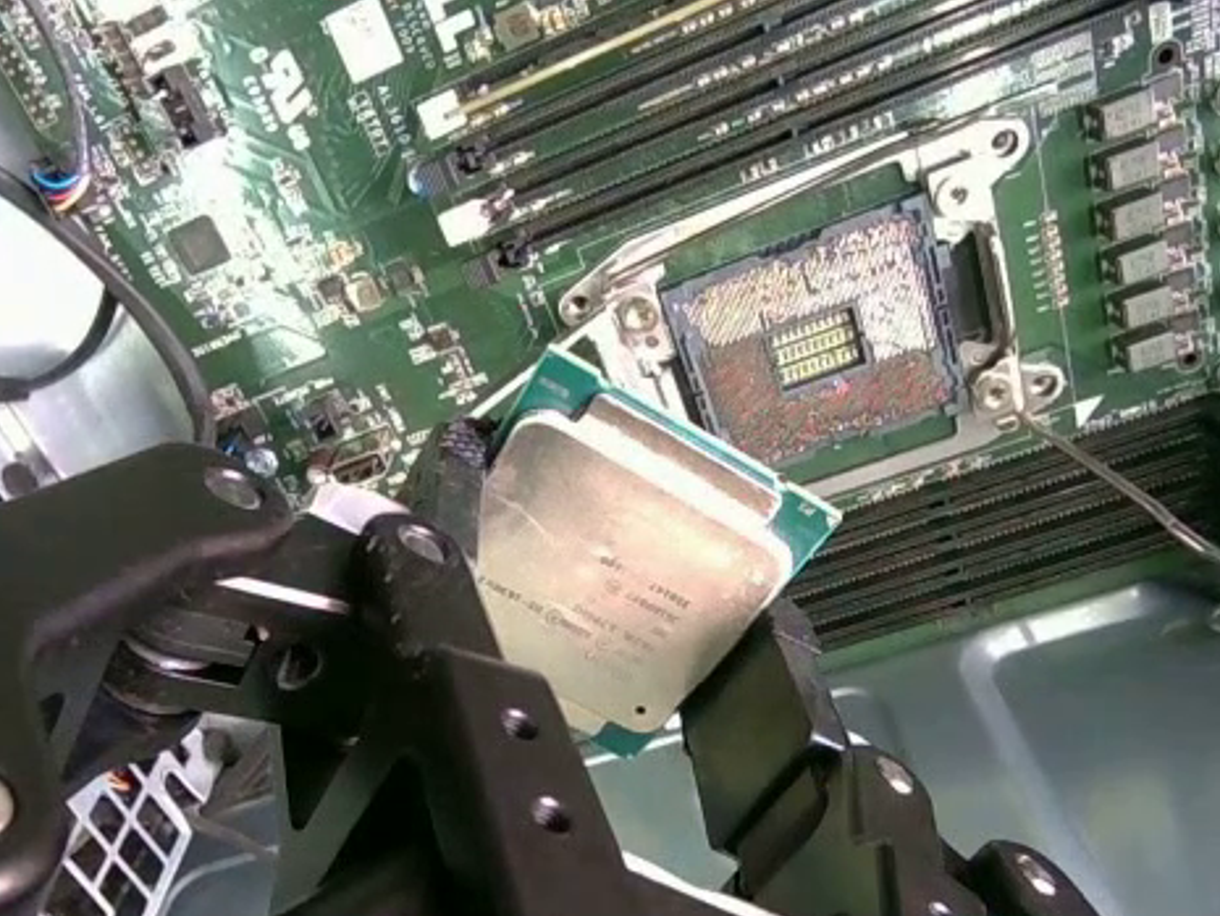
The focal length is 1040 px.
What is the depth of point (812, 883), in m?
0.113
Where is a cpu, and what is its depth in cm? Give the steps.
Location: (667, 555)
Edges: (487, 428), (734, 644)
Size in the image = sqrt((734 - 487)^2 + (644 - 428)^2) = 328 px
Actual size ≈ 4.7 cm
Depth = focal length * actual size / size in the image = 1040 * 4.7 / 328 = 14.9 cm
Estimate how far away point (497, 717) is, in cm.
9.1
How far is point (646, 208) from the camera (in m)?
0.221
